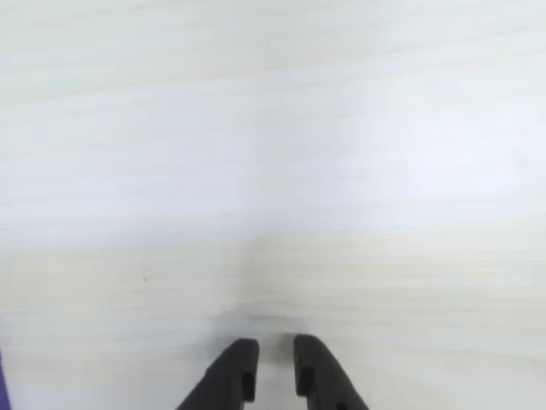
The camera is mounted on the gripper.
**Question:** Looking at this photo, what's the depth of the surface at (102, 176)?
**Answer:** Around 134 mm.

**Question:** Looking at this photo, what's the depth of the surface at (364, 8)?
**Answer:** Around 133 mm.

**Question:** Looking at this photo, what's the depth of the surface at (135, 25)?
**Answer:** Around 136 mm.

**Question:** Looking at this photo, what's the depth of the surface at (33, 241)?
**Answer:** Around 135 mm.

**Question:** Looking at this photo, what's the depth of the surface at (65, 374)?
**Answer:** Around 133 mm.

